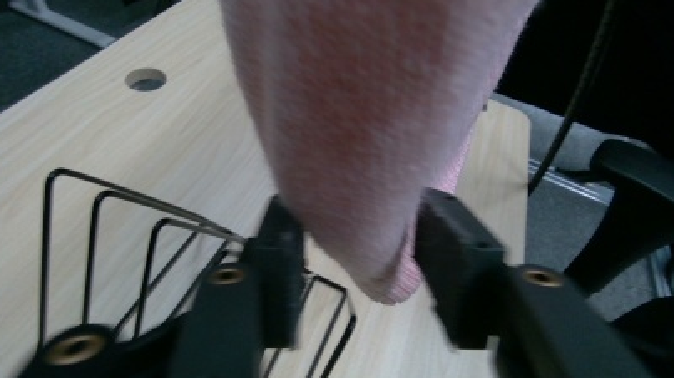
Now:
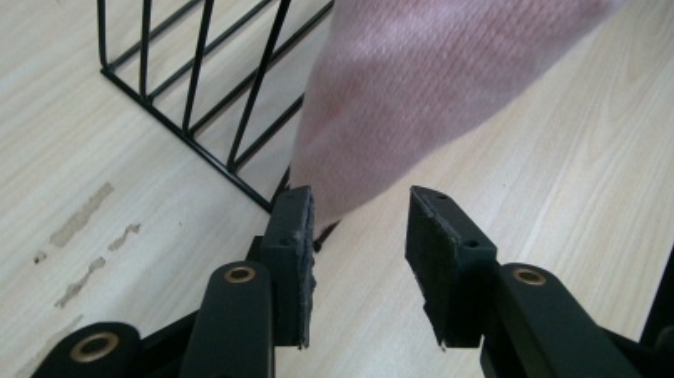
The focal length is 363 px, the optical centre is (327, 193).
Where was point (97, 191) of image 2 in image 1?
out of view
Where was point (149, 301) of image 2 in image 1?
out of view
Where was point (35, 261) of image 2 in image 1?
out of view
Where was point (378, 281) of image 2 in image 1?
out of view
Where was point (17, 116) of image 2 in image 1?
out of view
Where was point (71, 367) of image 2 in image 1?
on the gripper
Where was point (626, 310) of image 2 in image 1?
out of view
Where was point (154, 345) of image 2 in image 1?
on the gripper
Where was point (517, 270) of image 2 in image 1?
on the gripper
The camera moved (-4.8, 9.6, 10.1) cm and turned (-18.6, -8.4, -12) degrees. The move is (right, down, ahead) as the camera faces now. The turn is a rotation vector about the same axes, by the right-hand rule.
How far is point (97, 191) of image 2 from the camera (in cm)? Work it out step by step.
Same point in image 1: out of view, so can't triangulate
Estimated depth ≈ 19.1 cm
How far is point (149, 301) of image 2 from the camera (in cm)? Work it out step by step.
Same point in image 1: out of view, so can't triangulate
Estimated depth ≈ 18.0 cm
